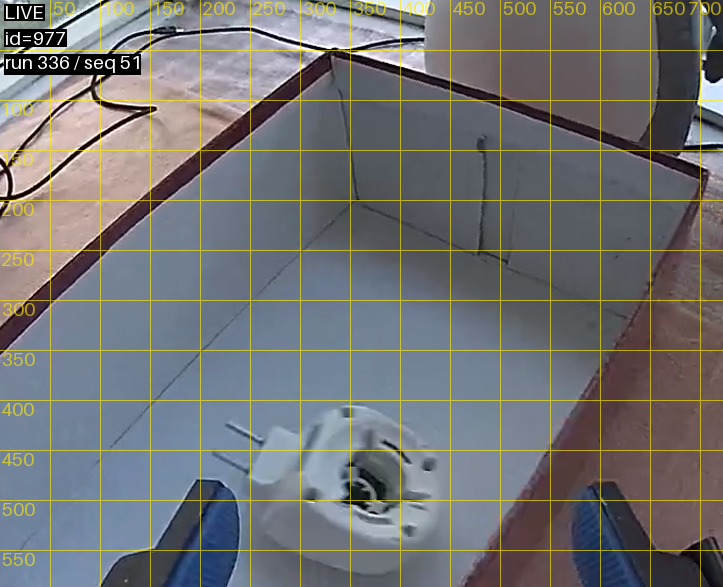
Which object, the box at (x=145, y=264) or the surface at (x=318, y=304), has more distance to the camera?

the surface at (x=318, y=304)

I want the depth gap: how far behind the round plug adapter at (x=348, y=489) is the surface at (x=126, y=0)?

38.6 cm

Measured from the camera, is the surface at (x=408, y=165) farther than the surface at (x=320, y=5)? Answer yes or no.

no

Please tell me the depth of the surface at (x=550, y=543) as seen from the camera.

24.5 cm

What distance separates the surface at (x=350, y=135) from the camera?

34.8 cm

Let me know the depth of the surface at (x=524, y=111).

26.5 cm

